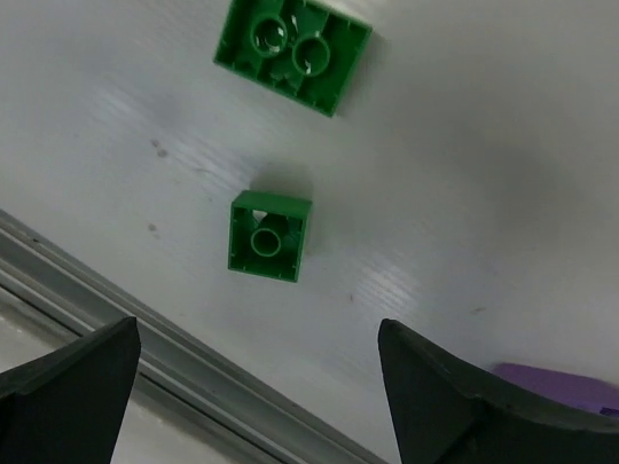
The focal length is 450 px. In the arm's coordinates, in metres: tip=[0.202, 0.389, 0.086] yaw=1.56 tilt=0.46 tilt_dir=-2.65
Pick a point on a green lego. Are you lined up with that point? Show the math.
Green lego: pixel (294, 46)
Spot straight below the gripper: (289, 264)
Error right in the picture ≈ 0.001 m
Error up in the picture ≈ 0.084 m
Picture right, in the arm's axes = (cos(yaw), sin(yaw)) = (cos(1.56), sin(1.56)) = (0.011, 1.000)
Picture up, in the arm's axes = (-sin(yaw), cos(yaw)) = (-1.000, 0.011)
Move = error right × picture right + error up × picture up = 0.001 × (0.011, 1.000) + 0.084 × (-1.000, 0.011) = (-0.084, 0.002) m
Goal = tip + move = (0.202, 0.389) + (-0.084, 0.002) = (0.118, 0.391) m
Distance to move = √((-0.084)² + 0.002²) = 0.084 m
Lined up (within 0.02 m)? 0.084 ≥ 0.02, so no
